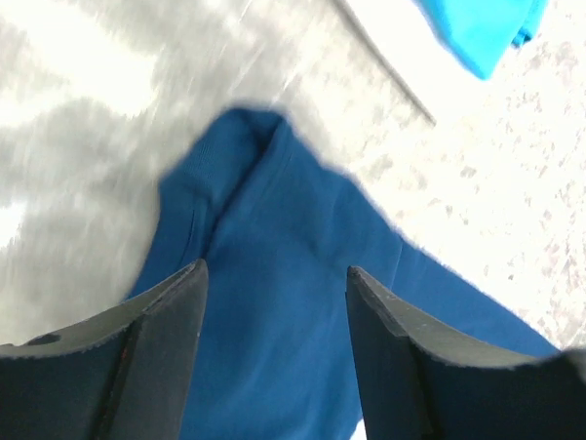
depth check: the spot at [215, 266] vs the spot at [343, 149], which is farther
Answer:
The spot at [343, 149] lies farther out.
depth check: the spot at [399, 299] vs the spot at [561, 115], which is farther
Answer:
The spot at [561, 115] lies farther out.
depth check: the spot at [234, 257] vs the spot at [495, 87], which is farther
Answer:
The spot at [495, 87] lies farther out.
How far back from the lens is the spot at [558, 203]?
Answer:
Around 0.400 metres.
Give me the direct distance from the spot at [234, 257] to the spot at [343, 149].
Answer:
Around 0.099 metres, point to point.
